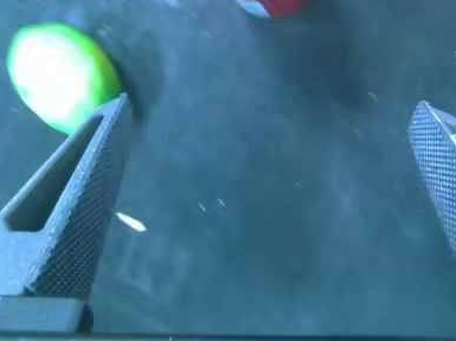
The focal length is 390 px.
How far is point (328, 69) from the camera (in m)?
0.254
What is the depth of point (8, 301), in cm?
6.4
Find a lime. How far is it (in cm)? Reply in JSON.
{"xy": [59, 75], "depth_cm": 24.3}
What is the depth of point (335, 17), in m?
0.252
